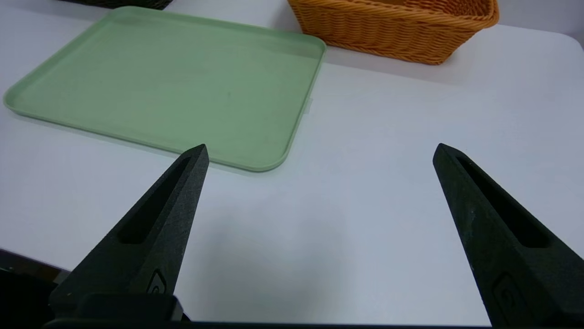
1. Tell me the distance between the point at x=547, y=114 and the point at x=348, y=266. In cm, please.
35.6 centimetres
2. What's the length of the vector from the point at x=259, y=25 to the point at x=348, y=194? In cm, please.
34.7 centimetres
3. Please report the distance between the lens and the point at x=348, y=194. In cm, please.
31.3 centimetres
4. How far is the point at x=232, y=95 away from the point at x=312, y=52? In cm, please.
15.1 centimetres
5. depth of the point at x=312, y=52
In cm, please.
45.8 centimetres
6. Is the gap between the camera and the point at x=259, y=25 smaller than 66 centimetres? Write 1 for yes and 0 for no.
1
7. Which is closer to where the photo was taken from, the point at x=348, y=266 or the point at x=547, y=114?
the point at x=348, y=266
